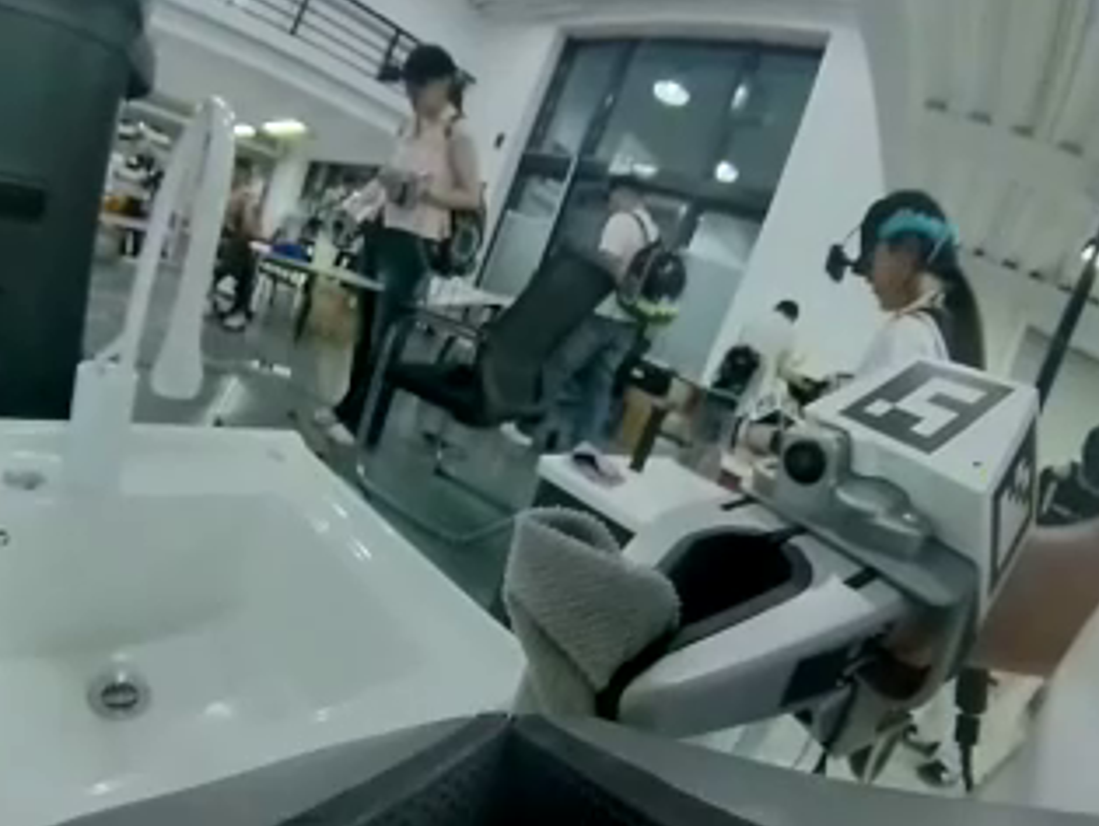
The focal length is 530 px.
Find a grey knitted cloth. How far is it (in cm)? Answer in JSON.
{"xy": [589, 607], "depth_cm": 13.9}
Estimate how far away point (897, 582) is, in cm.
14.8
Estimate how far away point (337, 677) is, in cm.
47.1
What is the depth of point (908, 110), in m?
1.832
